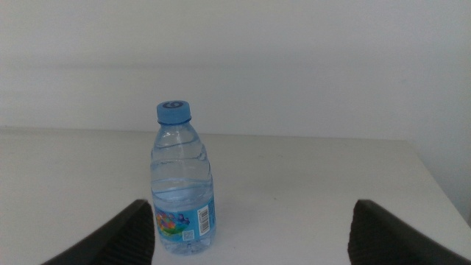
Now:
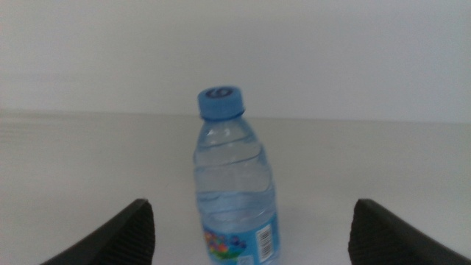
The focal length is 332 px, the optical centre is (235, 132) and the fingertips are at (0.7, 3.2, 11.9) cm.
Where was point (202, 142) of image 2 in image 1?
[158, 143]
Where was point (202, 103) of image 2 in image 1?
[159, 112]
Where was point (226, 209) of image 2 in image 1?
[175, 193]
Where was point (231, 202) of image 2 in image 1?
[179, 187]
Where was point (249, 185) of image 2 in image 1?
[193, 175]
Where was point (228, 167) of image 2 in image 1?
[178, 161]
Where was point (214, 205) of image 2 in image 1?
[165, 191]
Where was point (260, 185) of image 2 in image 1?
[201, 175]
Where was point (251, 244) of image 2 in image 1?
[193, 220]
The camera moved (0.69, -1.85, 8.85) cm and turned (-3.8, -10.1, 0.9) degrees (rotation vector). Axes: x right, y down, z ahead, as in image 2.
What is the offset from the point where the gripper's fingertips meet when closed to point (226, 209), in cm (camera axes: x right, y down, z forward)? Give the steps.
Match in image 1: (175, 193)
Lens distortion: small
Without the rotation = (175, 193) rotated by (3.8, 10.1, -0.9) degrees = (235, 170)
Disparity in y = 170 - 209 = -39 px
Pixels from centre = 170 - 132 = 38 px
Depth = (focal length · move down - pixels from centre · move ahead) / disparity = (332 · (-1.85) - 38 · 8.85) / (-39) = (-614.2 - 336.3) / (-39) = -950.5 / (-39) = 24.4 cm
Right of the camera = (x - centre x) · depth / focal length = (226 - 235) · 24.4 / 332 = -0.7 cm
Down from the camera = (y - centre y) · depth / focal length = (209 - 132) · 24.4 / 332 = 5.7 cm
Offset = (right, down, depth) - fingertips = (-0.7, 5.7, 24.4) - (0.7, 3.2, 11.9) = (-1.4, 2.5, 12.5) cm
Between the fingers? no
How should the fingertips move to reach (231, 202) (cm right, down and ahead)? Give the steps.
Match in image 1: (179, 187)
Lens distortion: small
Without the rotation = (179, 187) rotated by (3.8, 10.1, -0.9) degrees = (239, 164)
Disparity in y = 164 - 202 = -38 px
Pixels from centre = 164 - 132 = 32 px
Depth = (focal length · move down - pixels from centre · move ahead) / disparity = (332 · (-1.85) - 32 · 8.85) / (-38) = (-614.2 - 283.2) / (-38) = -897.4 / (-38) = 23.6 cm
Right of the camera = (x - centre x) · depth / focal length = (231 - 235) · 23.6 / 332 = -0.3 cm
Down from the camera = (y - centre y) · depth / focal length = (202 - 132) · 23.6 / 332 = 5.0 cm
Offset = (right, down, depth) - fingertips = (-0.3, 5.0, 23.6) - (0.7, 3.2, 11.9) = (-1.0, 1.8, 11.7) cm
Between the fingers? no
